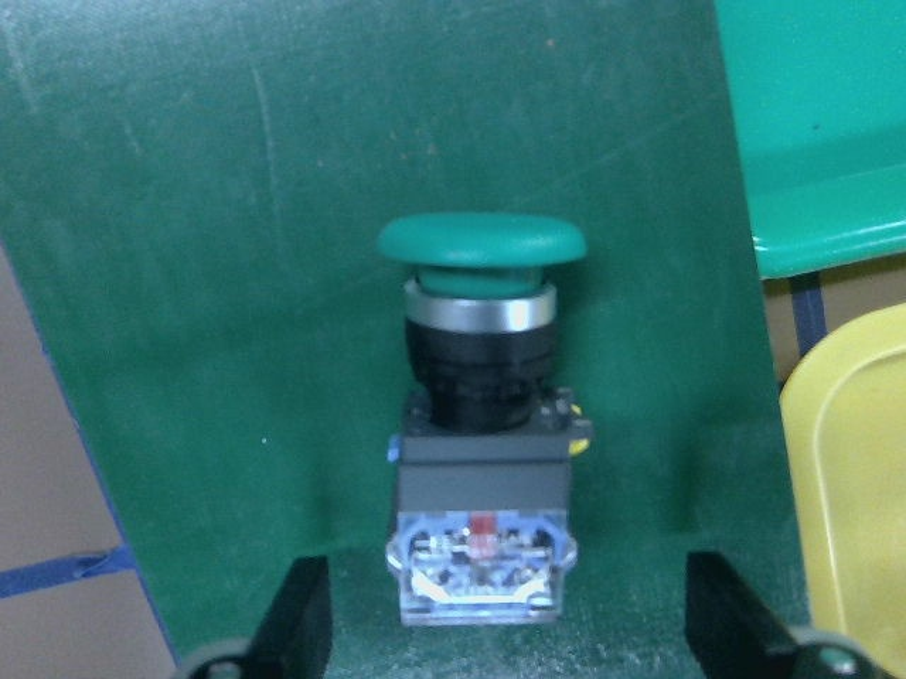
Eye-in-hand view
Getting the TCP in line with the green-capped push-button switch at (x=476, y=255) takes 8 mm to the left and 77 mm up.
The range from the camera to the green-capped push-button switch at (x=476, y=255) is 110 mm.
